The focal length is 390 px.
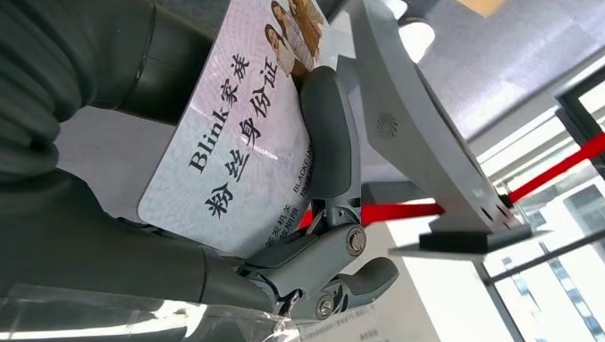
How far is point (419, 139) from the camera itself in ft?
3.998

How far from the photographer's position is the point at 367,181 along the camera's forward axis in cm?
339.3

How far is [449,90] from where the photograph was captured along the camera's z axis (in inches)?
97.52

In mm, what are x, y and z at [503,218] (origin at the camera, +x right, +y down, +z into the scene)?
(620, 146, 1146)

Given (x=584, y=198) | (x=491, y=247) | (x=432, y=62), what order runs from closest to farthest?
(x=491, y=247)
(x=432, y=62)
(x=584, y=198)

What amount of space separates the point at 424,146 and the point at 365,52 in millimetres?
441

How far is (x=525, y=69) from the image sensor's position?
2.595 meters

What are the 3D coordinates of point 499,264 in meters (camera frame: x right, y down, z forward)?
(1.912, 0.909, 3.596)

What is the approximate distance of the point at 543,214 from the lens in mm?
3337

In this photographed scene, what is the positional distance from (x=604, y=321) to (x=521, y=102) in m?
1.893

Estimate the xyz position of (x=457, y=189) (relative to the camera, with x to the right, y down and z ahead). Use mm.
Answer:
(462, 56, 1120)

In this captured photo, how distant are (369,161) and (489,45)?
120.3cm

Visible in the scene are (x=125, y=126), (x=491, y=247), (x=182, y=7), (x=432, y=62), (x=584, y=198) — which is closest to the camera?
(x=491, y=247)

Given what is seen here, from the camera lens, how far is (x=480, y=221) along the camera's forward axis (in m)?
1.071

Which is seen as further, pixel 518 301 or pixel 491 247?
pixel 518 301

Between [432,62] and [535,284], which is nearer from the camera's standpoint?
[432,62]

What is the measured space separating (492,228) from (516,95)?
2321 millimetres

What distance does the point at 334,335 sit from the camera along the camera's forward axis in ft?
11.370

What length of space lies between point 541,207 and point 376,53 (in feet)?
9.408

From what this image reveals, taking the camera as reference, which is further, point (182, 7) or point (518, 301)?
point (518, 301)

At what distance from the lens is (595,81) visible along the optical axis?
300.6 cm

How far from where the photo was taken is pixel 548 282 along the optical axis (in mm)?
3250

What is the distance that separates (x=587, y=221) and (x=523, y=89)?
1260mm
